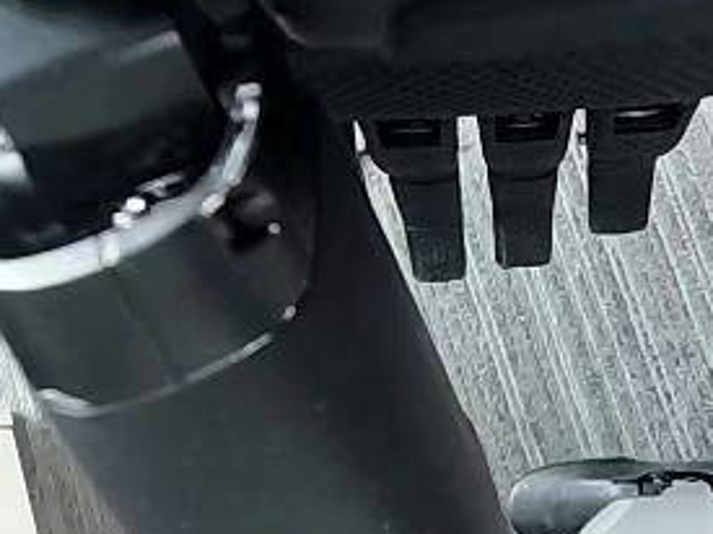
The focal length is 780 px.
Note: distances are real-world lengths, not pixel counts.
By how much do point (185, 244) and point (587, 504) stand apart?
0.535 m

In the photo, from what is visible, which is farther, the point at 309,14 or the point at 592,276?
the point at 592,276

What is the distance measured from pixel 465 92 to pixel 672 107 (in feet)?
0.203

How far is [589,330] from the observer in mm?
621

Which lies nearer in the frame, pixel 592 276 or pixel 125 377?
pixel 125 377

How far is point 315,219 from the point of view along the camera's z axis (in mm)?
64

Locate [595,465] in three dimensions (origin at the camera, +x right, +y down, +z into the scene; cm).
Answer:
(18.2, 15.2, 57.4)

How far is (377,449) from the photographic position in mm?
69

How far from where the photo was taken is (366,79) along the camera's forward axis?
0.069 metres

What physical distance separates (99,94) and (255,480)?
3.2 cm

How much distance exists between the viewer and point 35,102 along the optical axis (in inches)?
2.29

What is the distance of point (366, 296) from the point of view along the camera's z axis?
0.226ft

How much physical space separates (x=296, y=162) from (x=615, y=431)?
1.940 ft

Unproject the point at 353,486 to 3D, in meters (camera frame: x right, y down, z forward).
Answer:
(0.000, 0.020, 0.069)

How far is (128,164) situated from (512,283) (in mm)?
611

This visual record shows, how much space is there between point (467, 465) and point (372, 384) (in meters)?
0.020

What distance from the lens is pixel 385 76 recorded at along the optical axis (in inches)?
2.71

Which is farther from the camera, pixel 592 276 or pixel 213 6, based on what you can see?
pixel 592 276

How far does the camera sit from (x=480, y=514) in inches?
3.24

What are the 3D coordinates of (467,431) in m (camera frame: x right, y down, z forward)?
(0.012, 0.018, 0.086)

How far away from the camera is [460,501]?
0.079 m
